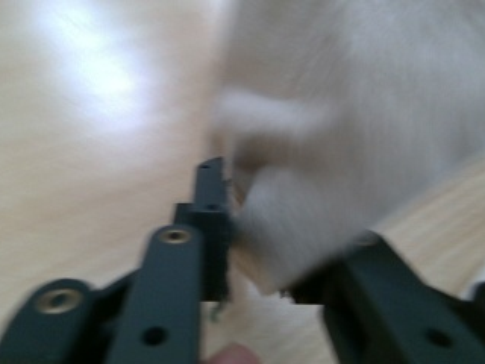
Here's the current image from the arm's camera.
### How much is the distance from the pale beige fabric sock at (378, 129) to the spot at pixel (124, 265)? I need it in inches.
Roughly 3.9 in.

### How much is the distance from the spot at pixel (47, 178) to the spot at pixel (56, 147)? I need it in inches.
Roughly 0.8 in.

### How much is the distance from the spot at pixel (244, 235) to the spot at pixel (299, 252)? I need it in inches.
Roughly 0.6 in.

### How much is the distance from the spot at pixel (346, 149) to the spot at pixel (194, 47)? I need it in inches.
Roughly 7.3 in.

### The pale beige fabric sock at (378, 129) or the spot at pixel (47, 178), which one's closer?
The pale beige fabric sock at (378, 129).

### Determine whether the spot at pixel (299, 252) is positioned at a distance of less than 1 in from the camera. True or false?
False.

